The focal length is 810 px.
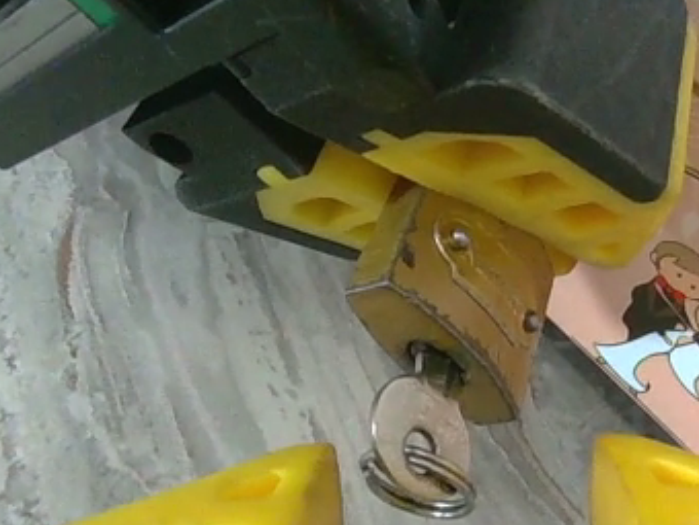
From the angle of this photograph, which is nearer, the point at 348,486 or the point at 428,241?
the point at 428,241

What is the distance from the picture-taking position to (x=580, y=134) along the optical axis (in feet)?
0.274

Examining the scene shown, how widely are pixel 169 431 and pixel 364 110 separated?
101 mm

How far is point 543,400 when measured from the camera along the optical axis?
0.635ft

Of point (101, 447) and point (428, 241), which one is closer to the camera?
point (428, 241)

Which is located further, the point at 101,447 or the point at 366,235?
the point at 101,447

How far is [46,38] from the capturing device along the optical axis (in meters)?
0.089

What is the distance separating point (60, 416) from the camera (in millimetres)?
160

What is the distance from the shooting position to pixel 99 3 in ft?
0.267

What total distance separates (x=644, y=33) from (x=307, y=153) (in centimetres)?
4.6

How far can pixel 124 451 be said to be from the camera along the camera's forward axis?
160 mm

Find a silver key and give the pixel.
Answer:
[410, 429]

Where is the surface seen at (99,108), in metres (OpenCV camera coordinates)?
(-0.028, -0.018, 0.095)

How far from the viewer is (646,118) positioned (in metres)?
0.095

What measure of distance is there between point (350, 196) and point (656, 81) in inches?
1.69

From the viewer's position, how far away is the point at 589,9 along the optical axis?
0.289 feet

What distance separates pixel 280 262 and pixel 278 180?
0.291 feet

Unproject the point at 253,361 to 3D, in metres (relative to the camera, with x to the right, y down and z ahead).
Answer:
(-0.020, 0.020, 0.178)
